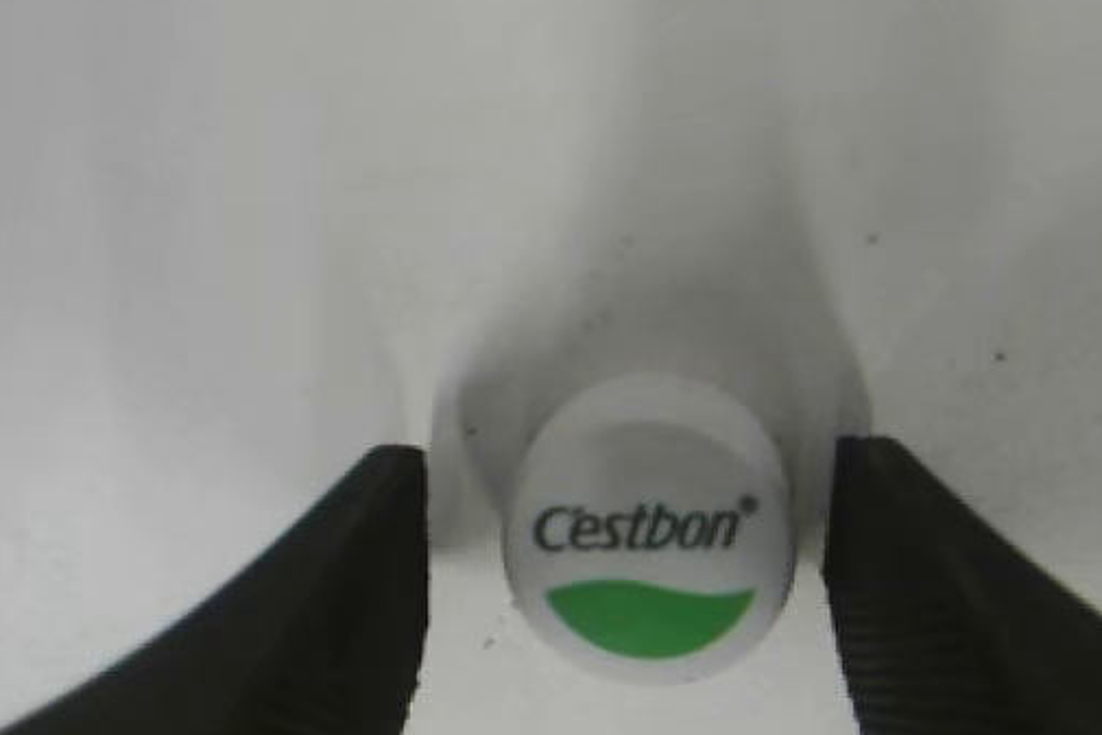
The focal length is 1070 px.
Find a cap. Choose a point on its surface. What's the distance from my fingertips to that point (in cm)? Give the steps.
Where the fingertips would meet: at (637, 520), depth: about 12.1 cm
Cap: at (642, 555), depth: about 10.0 cm
Forward = object depth - fingertip depth = 10.0 - 12.1 = -2.1 cm
Right of the fingertips: about 0.1 cm
Down from the fingertips: about -0.1 cm
Straight-line distance = sqrt(forward^2 + right^2 + down^2) = sqrt((-2.1)^2 + 0.1^2 + (-0.1)^2) = 2.1 cm
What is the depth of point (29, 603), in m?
0.151
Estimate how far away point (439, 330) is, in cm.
13.5
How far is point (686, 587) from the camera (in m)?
0.101
